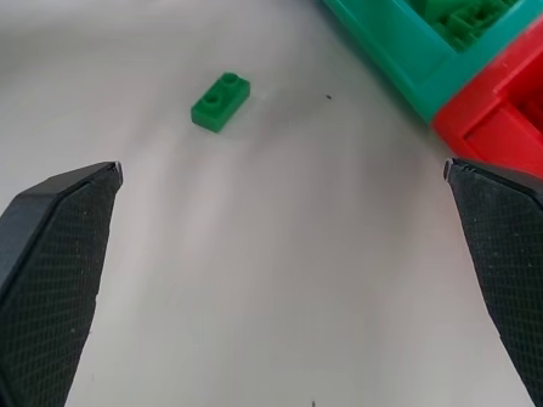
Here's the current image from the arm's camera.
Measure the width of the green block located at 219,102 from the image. About 0.7 in across.
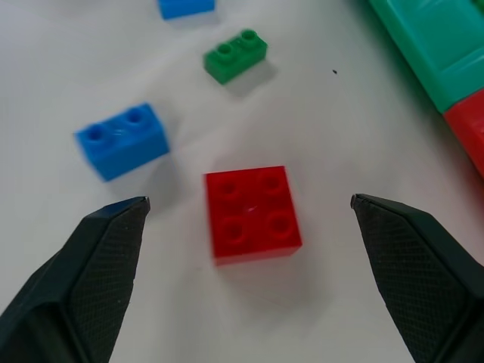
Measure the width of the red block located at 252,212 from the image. About 1.3 in across.
